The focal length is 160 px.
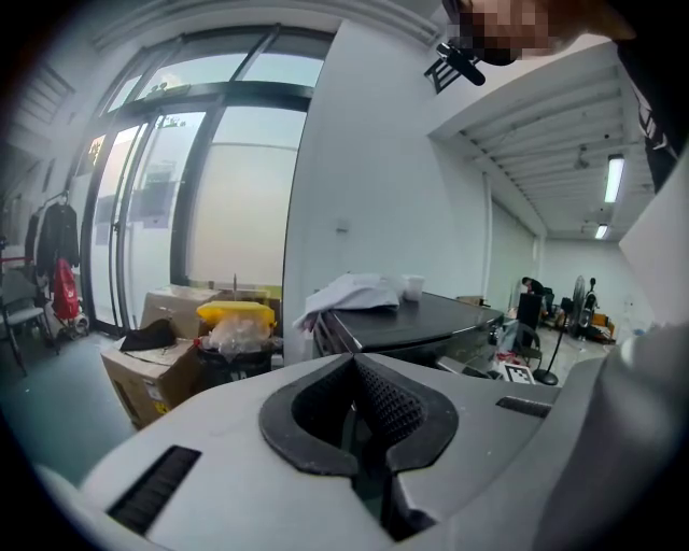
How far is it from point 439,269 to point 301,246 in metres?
1.25

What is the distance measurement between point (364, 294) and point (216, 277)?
1337 millimetres

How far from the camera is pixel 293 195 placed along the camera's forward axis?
977 mm

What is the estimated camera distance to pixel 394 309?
1.465ft

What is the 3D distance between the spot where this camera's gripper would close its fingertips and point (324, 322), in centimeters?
35.3

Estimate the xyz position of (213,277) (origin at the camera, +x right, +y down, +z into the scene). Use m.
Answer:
(-1.115, 0.021, 1.125)

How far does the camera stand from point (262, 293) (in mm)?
1276

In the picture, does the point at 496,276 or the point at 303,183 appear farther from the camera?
the point at 496,276

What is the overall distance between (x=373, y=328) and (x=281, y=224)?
4.033 ft

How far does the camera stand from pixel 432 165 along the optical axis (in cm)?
130.1

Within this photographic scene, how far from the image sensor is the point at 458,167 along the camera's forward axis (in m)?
1.43

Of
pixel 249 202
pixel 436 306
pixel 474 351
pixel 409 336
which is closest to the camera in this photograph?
pixel 409 336

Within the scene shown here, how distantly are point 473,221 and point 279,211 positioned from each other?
6.709 ft

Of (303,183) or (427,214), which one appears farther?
(427,214)

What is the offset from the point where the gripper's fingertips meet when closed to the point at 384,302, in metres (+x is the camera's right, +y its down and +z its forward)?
(0.087, 0.021, 0.308)

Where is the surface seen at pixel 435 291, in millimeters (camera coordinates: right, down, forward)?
(834, 160, 1454)

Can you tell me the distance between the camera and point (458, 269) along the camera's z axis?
1.54m

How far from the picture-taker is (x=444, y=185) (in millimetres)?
1371

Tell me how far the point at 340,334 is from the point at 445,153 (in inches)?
80.31

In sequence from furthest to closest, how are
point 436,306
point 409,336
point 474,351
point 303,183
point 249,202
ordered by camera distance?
1. point 249,202
2. point 303,183
3. point 436,306
4. point 474,351
5. point 409,336

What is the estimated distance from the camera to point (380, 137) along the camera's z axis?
1.11 meters

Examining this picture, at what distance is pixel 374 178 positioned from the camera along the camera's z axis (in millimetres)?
1134

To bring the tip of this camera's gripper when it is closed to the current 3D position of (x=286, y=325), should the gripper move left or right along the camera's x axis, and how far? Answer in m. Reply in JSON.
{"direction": "left", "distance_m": 0.429}

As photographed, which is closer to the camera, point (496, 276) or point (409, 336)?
point (409, 336)

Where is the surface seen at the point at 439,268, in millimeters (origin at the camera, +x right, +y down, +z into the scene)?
(874, -58, 1443)

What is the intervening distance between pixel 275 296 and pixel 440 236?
1.60 m

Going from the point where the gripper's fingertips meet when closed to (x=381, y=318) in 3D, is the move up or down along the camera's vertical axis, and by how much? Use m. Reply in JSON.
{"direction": "down", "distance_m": 0.051}
